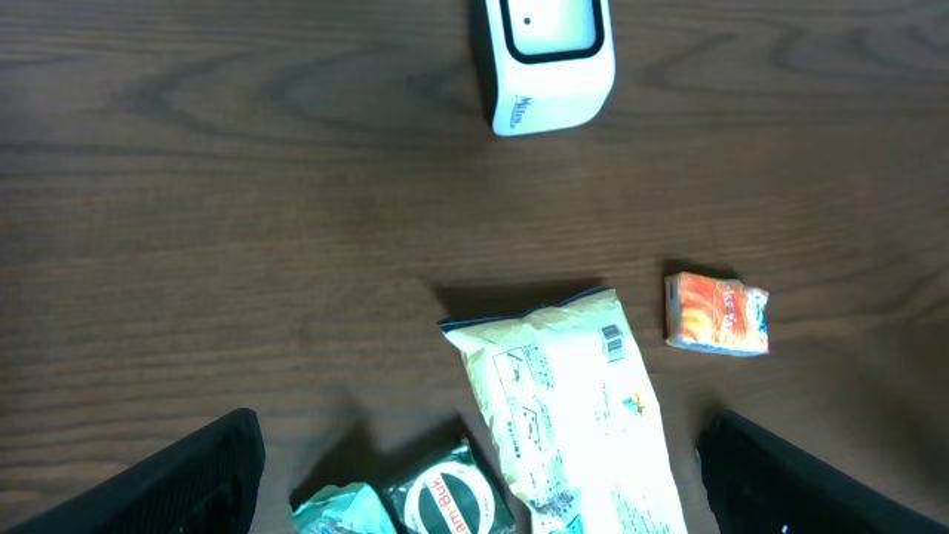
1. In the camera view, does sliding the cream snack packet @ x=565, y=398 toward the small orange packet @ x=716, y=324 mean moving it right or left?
right
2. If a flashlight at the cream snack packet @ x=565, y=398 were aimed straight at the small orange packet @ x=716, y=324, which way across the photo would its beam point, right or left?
right
